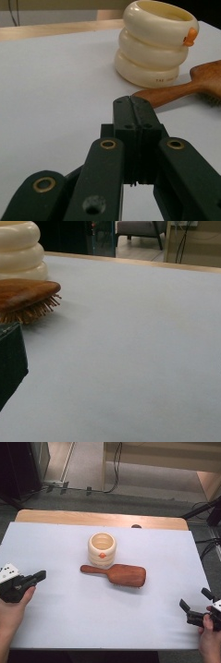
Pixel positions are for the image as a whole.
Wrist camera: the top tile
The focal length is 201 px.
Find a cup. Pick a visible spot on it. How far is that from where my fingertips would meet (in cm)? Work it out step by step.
Where the fingertips would meet: at (126, 114), depth ≈ 11.2 cm
Cup: at (155, 43), depth ≈ 25.1 cm
Ahead = object depth − fingertip depth = 25.1 − 11.2 = 13.9 cm
Right of the fingertips ≈ 4.8 cm
Down from the fingertips ≈ -8.6 cm
Straight-line distance = √(ahead² + right² + down²) = √(13.9² + 4.8² + (-8.6)²) = 17.0 cm
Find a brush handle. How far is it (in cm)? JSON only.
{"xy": [164, 92], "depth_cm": 26.3}
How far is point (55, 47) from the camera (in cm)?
34.8
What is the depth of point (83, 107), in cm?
24.9
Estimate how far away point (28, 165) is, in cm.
18.2
